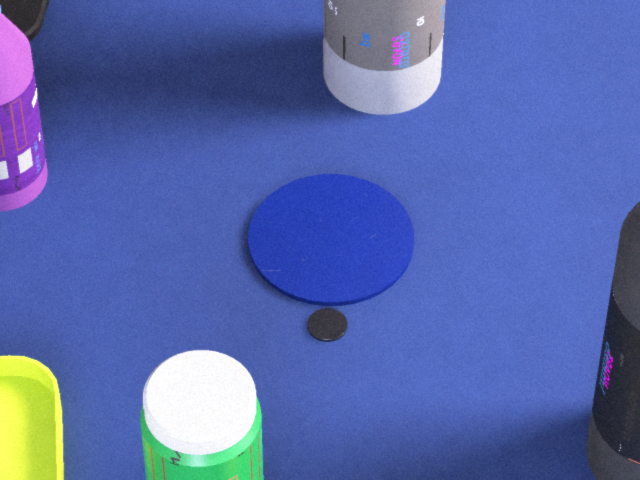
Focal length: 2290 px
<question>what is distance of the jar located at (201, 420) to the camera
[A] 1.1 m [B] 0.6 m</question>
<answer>[A]</answer>
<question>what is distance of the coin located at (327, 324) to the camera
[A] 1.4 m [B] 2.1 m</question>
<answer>[A]</answer>
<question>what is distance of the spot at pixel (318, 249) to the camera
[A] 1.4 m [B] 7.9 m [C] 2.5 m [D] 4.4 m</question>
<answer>[A]</answer>
